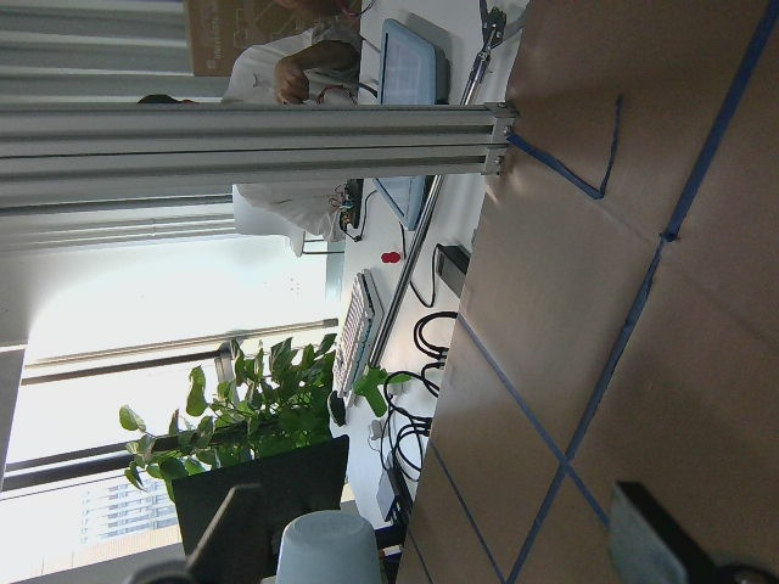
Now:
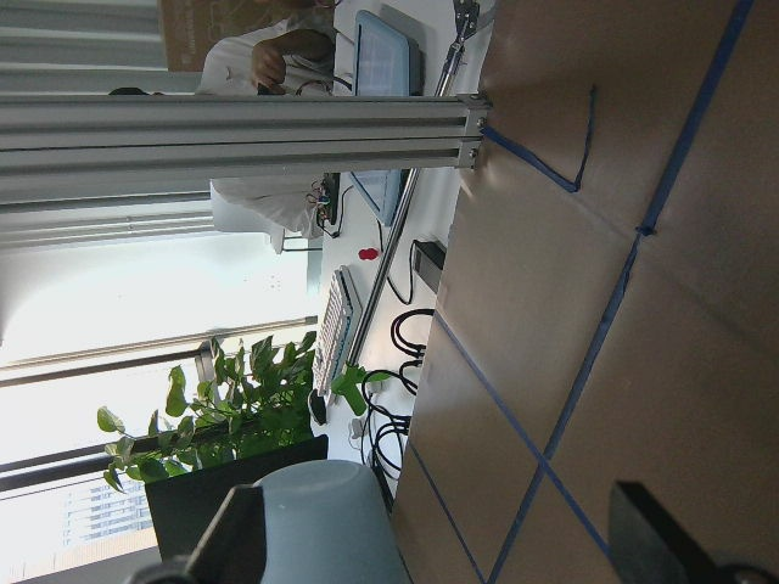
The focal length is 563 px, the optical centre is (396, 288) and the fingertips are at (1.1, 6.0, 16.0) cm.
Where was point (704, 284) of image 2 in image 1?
[726, 288]
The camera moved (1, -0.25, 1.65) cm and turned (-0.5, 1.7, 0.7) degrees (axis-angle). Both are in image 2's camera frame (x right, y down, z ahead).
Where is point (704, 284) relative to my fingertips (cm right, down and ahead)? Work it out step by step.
Match in image 1: (726, 288)
Lens distortion: small
With the camera's turn undone = (726, 288) rotated by (0.5, -1.7, -0.7) degrees = (704, 279)
Parallax in y = 279 - 284 = -5 px, too small to triangulate
Estimated depth ~ 35.0 cm
Right of the camera = (x - centre x) * depth / focal length = (704 - 396) * 35.0 / 563 = 19.1 cm
Down from the camera = (y - centre y) * depth / focal length = (284 - 288) * 35.0 / 563 = -0.2 cm
Offset = (right, down, depth) - fingertips = (19.1, -0.2, 35.0) - (1.1, 6.0, 16.0) = (18.0, -6.2, 19.0) cm
Is that point where the fingertips would close? no
